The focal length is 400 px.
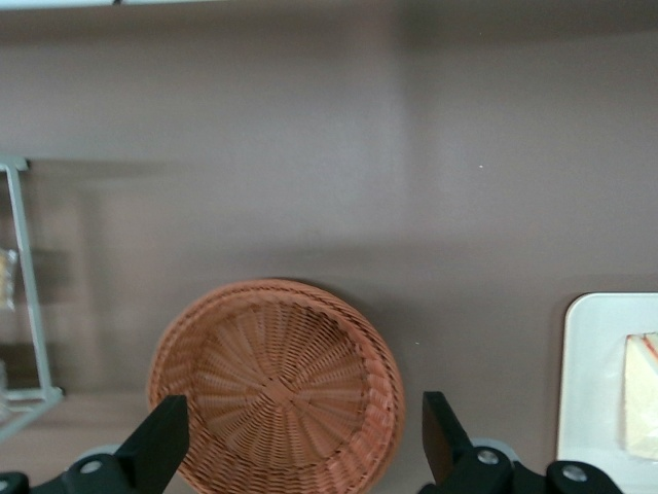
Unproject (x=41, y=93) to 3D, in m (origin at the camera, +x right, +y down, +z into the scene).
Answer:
(-0.359, -0.197, 0.490)

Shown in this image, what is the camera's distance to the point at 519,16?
444 millimetres

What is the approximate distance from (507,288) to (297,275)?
0.837ft

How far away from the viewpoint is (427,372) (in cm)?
49.8

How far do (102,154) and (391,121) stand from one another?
1.176ft

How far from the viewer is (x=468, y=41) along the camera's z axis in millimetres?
451

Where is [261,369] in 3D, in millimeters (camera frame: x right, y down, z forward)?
(-88, 146, 497)

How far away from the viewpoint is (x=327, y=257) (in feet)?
1.608

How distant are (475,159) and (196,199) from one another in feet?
1.112

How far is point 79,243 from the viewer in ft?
1.674

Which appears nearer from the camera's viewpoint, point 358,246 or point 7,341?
point 358,246

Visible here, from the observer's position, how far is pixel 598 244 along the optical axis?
467 millimetres

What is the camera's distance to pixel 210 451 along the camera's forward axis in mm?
501

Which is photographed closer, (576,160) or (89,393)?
(576,160)

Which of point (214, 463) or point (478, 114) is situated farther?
point (214, 463)

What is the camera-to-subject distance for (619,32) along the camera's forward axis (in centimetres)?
43.9

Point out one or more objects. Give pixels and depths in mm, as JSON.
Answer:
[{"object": "basket", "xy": [276, 385], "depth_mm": 497}, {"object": "sandwich", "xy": [642, 396], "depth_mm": 480}]

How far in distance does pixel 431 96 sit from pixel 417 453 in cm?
44.2
